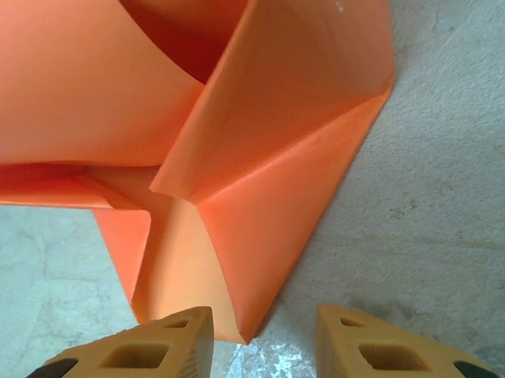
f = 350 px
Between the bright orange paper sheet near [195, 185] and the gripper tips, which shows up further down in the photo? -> The gripper tips.
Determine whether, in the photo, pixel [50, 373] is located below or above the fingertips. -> Below.
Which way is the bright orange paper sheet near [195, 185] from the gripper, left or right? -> Left.
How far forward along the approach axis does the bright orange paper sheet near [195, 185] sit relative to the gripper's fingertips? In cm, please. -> 2.6 cm.
